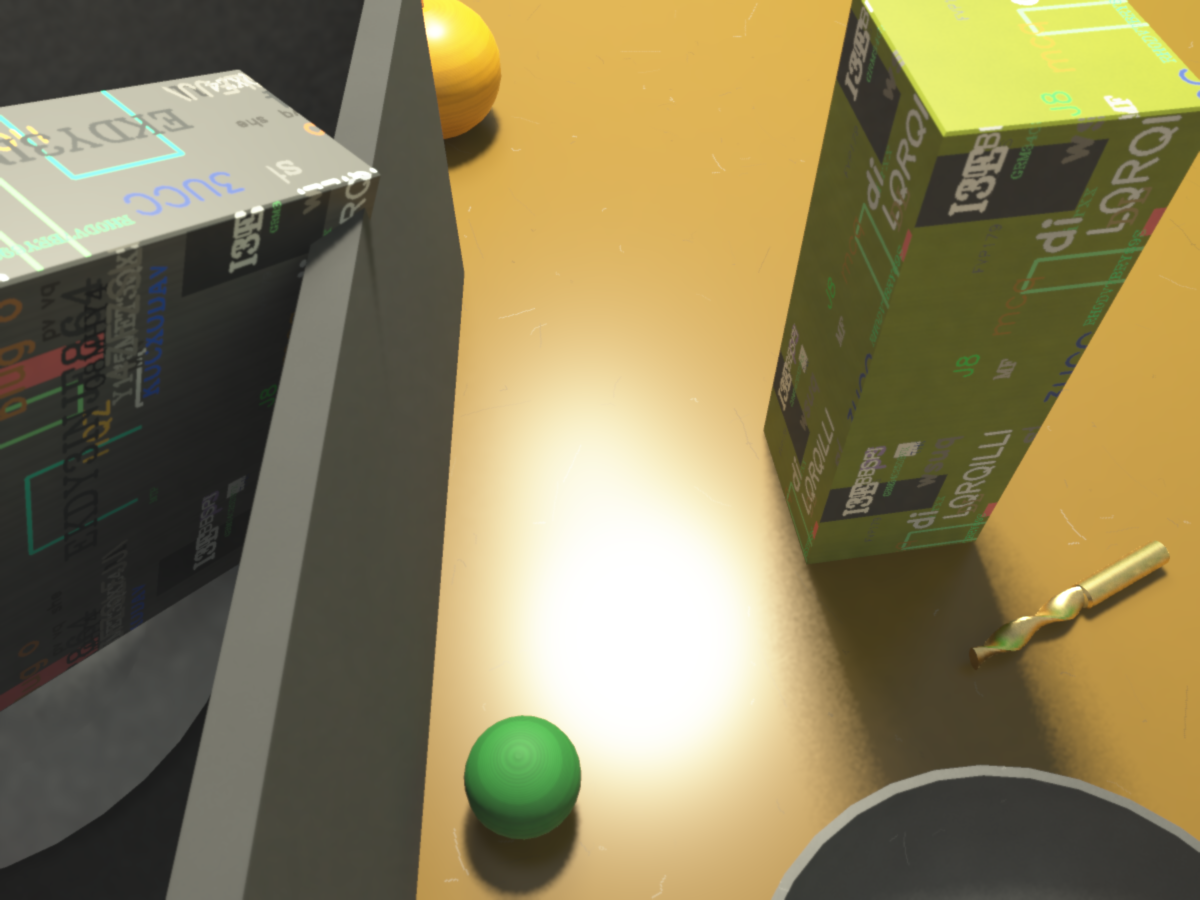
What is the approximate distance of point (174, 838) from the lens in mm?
334

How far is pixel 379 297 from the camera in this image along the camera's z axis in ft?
0.963

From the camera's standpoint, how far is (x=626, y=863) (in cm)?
33.1

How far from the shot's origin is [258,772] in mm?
180

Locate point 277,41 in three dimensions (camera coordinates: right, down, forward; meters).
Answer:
(-0.129, -0.163, 0.388)

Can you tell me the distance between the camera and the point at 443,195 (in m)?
0.437

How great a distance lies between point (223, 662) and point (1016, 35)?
25.2 centimetres

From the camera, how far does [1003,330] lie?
29.8 centimetres

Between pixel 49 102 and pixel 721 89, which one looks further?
pixel 721 89

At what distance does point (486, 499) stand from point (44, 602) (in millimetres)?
185

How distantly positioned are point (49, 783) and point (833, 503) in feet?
0.969

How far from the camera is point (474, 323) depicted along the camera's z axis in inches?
19.11

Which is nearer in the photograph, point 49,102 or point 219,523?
point 49,102

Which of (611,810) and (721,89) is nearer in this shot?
(611,810)

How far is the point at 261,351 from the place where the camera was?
0.281 m

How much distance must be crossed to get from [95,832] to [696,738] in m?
0.213

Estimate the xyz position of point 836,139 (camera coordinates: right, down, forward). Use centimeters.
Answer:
(7.5, -9.8, 30.7)

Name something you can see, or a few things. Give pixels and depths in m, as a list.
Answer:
- ball (522, 777): 0.310 m
